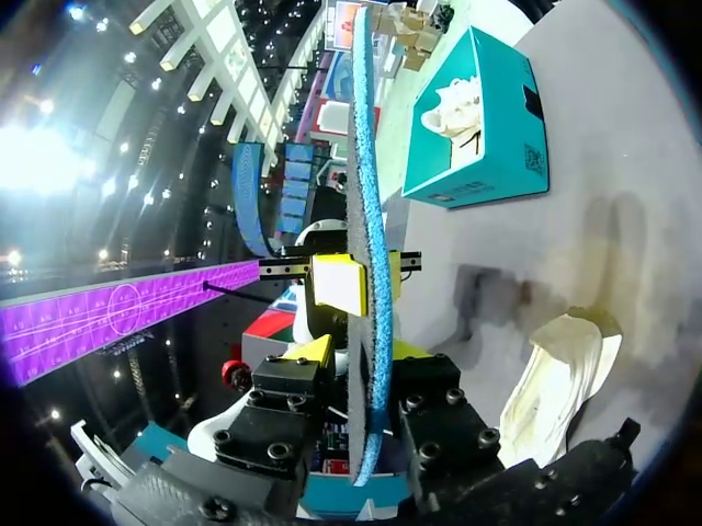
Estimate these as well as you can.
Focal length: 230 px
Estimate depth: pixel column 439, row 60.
249 cm
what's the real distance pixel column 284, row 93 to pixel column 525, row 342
889 cm
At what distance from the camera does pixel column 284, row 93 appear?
651 cm
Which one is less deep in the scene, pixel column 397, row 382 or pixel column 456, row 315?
pixel column 397, row 382
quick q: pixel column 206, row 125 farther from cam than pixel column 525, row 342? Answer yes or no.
yes
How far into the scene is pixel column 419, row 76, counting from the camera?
330 cm
